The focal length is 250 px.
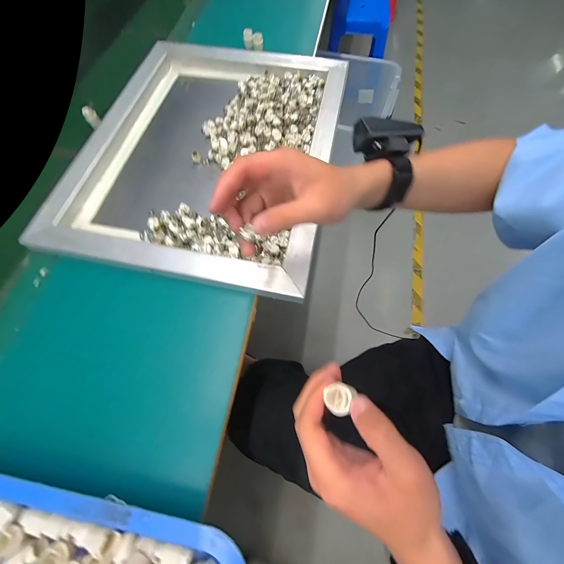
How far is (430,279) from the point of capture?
1.064m

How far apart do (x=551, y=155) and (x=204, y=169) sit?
0.456 metres

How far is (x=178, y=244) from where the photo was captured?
0.371m

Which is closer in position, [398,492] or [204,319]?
[398,492]

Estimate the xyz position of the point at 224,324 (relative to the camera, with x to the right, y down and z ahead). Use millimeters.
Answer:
(-103, 77, 455)

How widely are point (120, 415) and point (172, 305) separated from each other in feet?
0.564

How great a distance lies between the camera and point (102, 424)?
0.992 feet

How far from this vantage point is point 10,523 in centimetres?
24.5

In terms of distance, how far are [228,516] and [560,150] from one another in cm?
110.2

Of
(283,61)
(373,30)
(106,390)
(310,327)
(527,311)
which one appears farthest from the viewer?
(373,30)

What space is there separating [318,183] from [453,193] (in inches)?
8.13

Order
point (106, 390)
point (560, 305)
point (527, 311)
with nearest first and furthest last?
point (560, 305) < point (527, 311) < point (106, 390)

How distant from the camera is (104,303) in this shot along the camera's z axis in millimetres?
386

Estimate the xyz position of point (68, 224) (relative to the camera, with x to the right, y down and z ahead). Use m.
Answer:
(-0.329, -0.089, 0.391)

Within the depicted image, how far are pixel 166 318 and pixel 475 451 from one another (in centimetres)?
44.2

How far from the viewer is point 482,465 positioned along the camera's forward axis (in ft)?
0.858

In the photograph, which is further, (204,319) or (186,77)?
(186,77)

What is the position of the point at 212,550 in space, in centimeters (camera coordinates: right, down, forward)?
(-6.1, 23.4, 22.1)

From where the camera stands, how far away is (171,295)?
43.3cm

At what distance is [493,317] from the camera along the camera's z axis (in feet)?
0.914

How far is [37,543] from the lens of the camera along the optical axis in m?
0.242

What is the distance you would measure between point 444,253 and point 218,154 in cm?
95.6

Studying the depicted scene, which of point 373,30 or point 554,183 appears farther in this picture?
point 373,30
